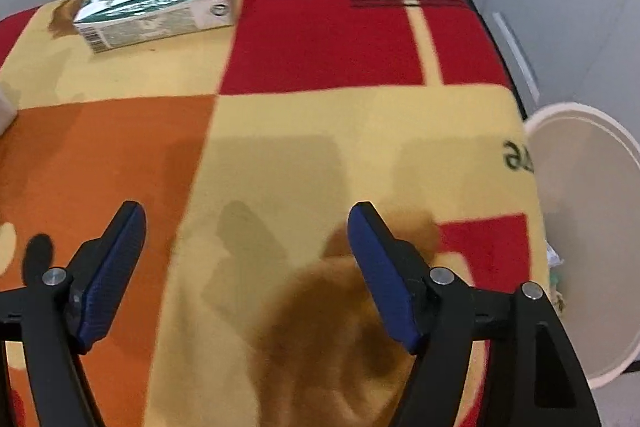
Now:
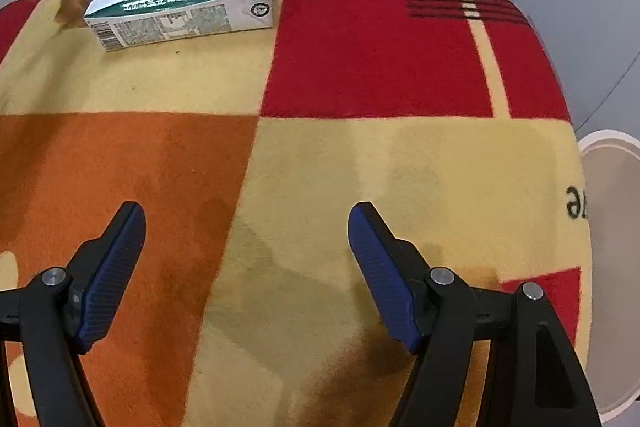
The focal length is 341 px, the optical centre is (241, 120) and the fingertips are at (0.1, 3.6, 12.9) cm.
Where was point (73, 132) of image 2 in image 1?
[65, 121]
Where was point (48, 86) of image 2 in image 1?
[42, 85]
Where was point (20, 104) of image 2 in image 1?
[18, 102]
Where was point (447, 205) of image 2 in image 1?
[381, 160]
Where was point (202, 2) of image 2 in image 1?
[171, 6]
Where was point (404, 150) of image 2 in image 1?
[342, 116]
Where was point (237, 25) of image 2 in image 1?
[201, 25]
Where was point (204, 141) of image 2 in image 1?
[173, 118]
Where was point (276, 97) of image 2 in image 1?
[232, 80]
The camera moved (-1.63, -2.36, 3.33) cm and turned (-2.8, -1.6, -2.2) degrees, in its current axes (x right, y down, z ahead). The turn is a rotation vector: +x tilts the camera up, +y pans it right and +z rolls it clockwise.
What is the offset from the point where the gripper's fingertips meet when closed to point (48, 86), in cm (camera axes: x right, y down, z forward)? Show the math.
Match in image 1: (42, 85)
Lens distortion: too large to triangulate
Depth ≈ 22.3 cm
Right of the camera ≈ -14.4 cm
Down from the camera ≈ -2.5 cm
From the fingertips = (right, down, depth) - fingertips = (-14.4, -2.5, 22.3) - (0.1, 3.6, 12.9) = (-14.5, -6.1, 9.4) cm
Would closing now pinch that exact spot? no
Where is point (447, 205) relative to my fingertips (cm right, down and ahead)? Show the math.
Match in image 1: (381, 160)
Lens distortion: too large to triangulate
Depth ≈ 12.6 cm
Right of the camera ≈ 9.0 cm
Down from the camera ≈ 3.8 cm
From the fingertips = (right, down, depth) - fingertips = (9.0, 3.8, 12.6) - (0.1, 3.6, 12.9) = (8.9, 0.2, -0.3) cm
Would closing now pinch that exact spot? no
